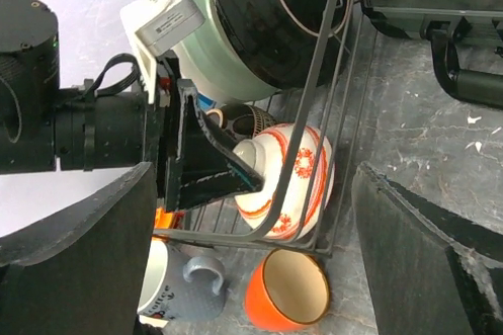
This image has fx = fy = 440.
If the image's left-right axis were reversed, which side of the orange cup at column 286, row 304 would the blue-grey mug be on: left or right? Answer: Right
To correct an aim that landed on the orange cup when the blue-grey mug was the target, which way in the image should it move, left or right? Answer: Left
